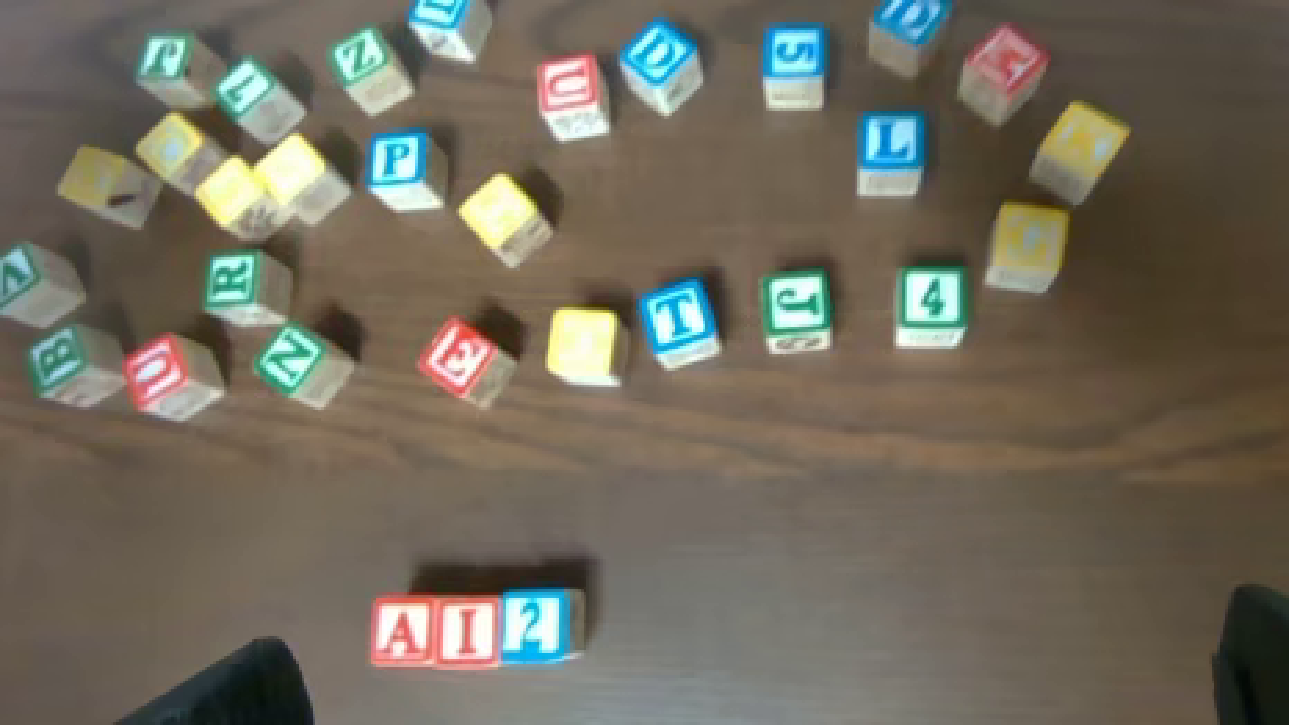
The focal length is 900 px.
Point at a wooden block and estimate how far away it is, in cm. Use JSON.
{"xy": [172, 366], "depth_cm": 44.4}
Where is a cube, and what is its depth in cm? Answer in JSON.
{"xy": [31, 278], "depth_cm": 46.6}
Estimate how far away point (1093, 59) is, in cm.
46.4
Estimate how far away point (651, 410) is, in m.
0.442
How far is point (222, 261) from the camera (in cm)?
45.7
